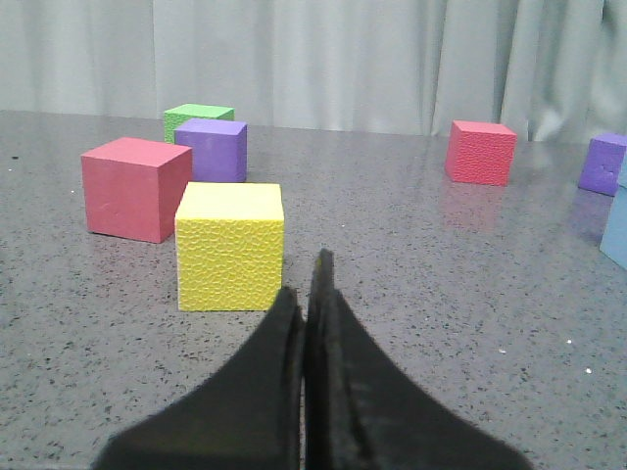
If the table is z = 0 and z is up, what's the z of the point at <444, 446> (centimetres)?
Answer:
11.9 centimetres.
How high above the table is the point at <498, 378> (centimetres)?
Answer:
0.0 centimetres.
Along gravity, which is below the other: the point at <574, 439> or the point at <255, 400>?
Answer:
The point at <574, 439>.
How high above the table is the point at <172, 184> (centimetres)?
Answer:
4.0 centimetres.
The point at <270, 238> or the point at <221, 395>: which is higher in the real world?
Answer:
The point at <221, 395>.
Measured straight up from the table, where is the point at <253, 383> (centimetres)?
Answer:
11.4 centimetres.
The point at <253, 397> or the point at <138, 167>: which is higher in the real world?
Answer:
The point at <253, 397>.
